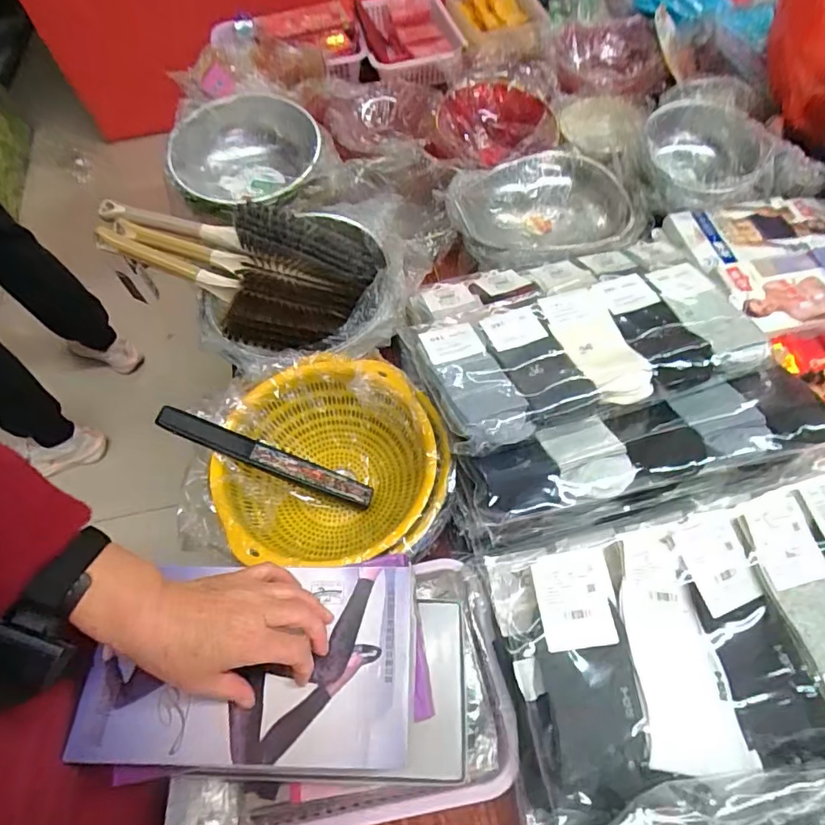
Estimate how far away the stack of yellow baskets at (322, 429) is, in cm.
63.0
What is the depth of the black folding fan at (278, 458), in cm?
60.7
